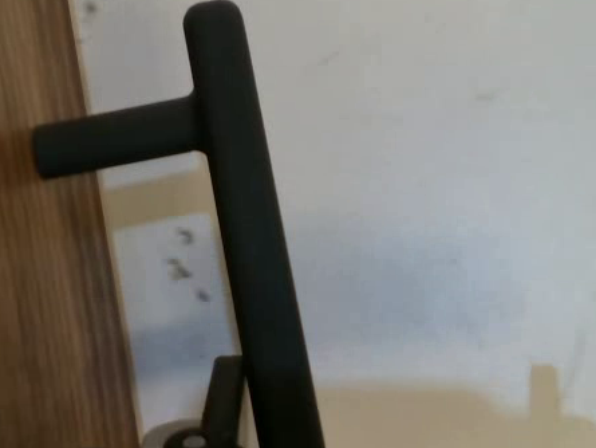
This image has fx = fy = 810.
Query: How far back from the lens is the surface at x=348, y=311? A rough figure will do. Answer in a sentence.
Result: Measured from the camera, the surface at x=348, y=311 is 25 cm away.
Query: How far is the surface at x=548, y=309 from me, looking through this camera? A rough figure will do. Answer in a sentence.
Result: By my estimate, the surface at x=548, y=309 is 25 cm from the camera.
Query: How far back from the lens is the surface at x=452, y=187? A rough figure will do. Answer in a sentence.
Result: From the lens, the surface at x=452, y=187 is about 25 cm away.
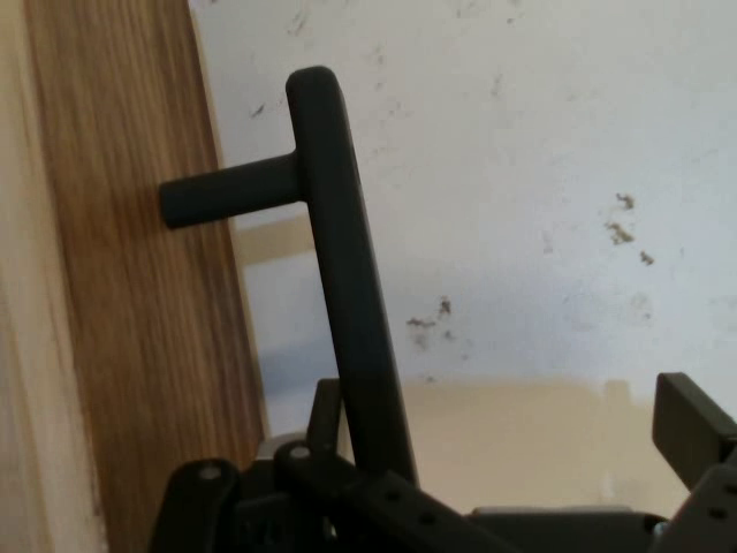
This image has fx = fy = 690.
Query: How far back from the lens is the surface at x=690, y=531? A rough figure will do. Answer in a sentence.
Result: Measured from the camera, the surface at x=690, y=531 is 10 cm away.
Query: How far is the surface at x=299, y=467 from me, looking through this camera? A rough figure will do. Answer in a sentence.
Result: By my estimate, the surface at x=299, y=467 is 13 cm from the camera.
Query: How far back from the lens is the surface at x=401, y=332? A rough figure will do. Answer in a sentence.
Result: From the lens, the surface at x=401, y=332 is about 25 cm away.
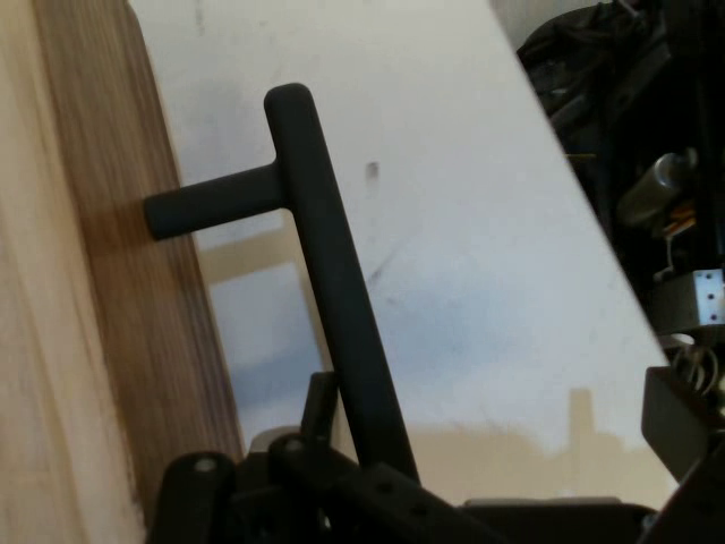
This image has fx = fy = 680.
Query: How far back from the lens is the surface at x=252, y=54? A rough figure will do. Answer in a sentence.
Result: Measured from the camera, the surface at x=252, y=54 is 28 cm away.
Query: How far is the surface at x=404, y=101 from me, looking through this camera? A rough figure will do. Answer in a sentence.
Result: By my estimate, the surface at x=404, y=101 is 27 cm from the camera.
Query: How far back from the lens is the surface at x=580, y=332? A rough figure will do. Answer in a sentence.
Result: From the lens, the surface at x=580, y=332 is about 25 cm away.
